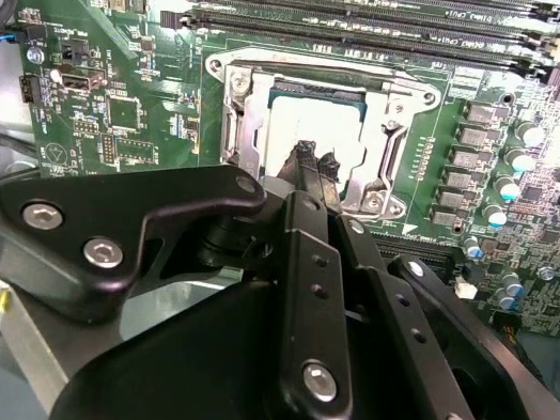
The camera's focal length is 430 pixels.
In this photo, of pixel (410, 25) and pixel (25, 337), the one closer to the camera is pixel (25, 337).
The vector from the chip at (308, 114) to pixel (342, 29) has a length of 4 centimetres.
From the viewpoint of this photo, the chip at (308, 114) is 19 centimetres away.
Seen from the camera, pixel (203, 14) lies at a depth of 17 centimetres.
From the look of it, pixel (283, 149) is 19 centimetres from the camera.
